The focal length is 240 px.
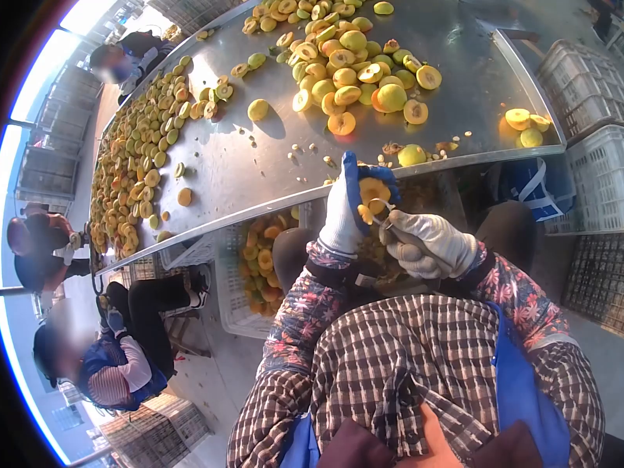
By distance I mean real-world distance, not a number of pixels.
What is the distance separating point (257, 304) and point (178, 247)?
0.495 m

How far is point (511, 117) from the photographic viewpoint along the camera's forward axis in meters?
0.353

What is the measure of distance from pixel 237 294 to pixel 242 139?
0.566 meters

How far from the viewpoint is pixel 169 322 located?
1.345 m

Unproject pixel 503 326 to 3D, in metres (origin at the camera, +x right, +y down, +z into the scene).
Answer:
(0.220, 0.111, 0.199)

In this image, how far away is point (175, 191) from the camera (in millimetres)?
730

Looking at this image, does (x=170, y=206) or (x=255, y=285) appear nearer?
(x=170, y=206)

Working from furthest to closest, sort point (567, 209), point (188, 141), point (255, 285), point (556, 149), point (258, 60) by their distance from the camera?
point (255, 285), point (188, 141), point (258, 60), point (567, 209), point (556, 149)

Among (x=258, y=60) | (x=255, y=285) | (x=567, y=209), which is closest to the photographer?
(x=567, y=209)

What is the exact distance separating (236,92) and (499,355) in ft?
2.936

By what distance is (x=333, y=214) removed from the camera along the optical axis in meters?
0.336

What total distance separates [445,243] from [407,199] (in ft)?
1.522

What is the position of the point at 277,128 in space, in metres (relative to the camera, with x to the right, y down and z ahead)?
(-0.098, -0.275, 0.585)

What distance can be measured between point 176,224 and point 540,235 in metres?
1.351

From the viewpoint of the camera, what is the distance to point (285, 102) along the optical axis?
0.588 metres

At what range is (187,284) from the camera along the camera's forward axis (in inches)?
46.12

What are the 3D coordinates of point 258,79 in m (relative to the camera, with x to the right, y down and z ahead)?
(-0.195, -0.489, 0.642)

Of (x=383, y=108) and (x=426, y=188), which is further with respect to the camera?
(x=426, y=188)

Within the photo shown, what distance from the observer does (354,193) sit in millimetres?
324

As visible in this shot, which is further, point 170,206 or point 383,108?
point 170,206

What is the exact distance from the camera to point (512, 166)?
0.526 meters

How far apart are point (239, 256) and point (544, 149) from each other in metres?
1.034

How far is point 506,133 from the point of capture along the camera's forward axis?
0.385m
